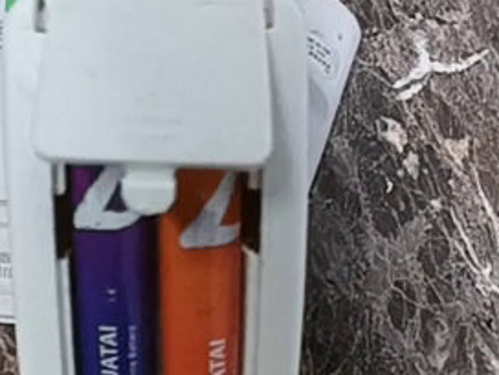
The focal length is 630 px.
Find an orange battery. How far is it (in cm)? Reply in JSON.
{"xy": [200, 250], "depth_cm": 7.3}
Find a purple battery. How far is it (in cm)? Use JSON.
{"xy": [114, 295], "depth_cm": 7.4}
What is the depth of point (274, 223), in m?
0.07
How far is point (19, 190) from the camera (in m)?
0.07
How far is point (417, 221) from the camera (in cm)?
23.8
